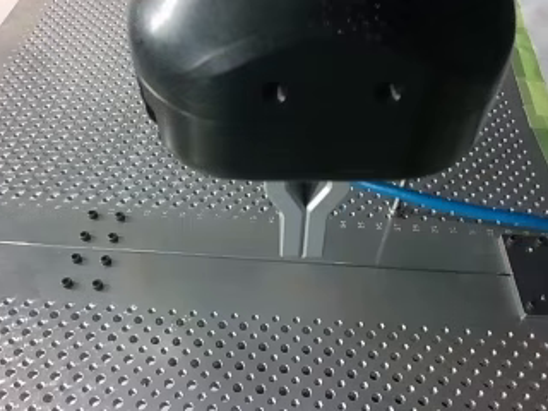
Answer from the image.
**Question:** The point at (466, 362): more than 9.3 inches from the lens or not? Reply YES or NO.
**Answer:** YES

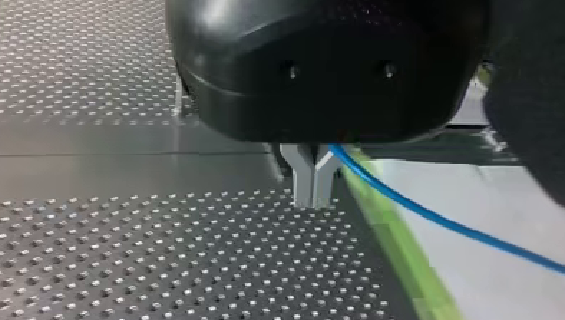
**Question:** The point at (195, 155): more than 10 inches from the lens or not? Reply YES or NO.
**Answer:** YES

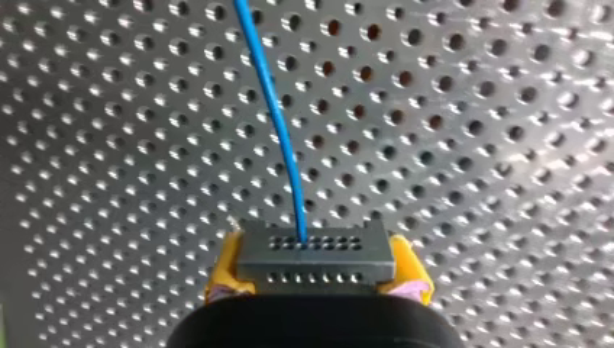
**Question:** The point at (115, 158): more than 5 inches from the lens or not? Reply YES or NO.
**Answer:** YES

